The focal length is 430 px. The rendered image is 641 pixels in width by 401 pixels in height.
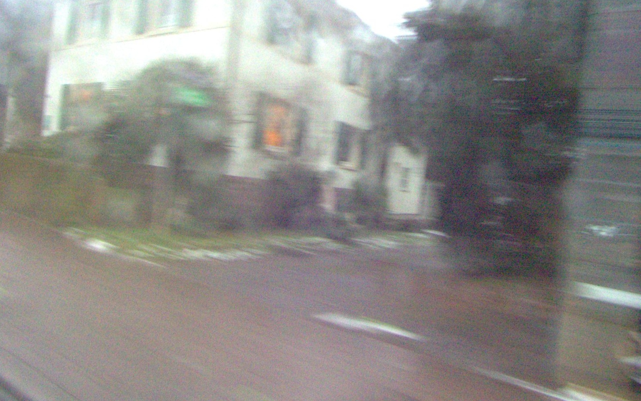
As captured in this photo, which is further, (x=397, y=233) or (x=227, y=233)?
(x=397, y=233)

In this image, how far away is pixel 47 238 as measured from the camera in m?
6.94

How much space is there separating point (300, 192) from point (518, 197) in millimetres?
6400

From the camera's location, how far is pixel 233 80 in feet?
36.2

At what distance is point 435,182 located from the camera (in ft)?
22.4

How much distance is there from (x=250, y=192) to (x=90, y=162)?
4361mm

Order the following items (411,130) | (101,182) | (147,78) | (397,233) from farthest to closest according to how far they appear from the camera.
1. (397,233)
2. (147,78)
3. (101,182)
4. (411,130)

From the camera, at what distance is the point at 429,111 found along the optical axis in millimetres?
5837

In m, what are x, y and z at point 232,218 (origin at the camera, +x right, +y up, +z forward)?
(-2.12, -0.41, 10.29)

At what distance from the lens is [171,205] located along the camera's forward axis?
9.38 metres

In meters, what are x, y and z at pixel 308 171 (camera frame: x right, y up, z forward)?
(-0.34, 0.80, 12.21)

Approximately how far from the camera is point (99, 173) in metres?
9.12

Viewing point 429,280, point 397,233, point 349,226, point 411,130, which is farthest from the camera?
point 397,233

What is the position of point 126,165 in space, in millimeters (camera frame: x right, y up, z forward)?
(-4063, 707, 8929)

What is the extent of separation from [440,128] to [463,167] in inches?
36.6

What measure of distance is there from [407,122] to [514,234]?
2.67m

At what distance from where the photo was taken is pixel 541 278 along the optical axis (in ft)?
23.6

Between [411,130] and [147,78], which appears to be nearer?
[411,130]

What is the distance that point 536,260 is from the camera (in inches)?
267

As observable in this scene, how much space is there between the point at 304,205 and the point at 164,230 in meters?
4.78

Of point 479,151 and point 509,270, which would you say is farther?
point 509,270

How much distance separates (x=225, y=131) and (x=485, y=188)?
541cm

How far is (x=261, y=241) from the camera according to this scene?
28.7 ft
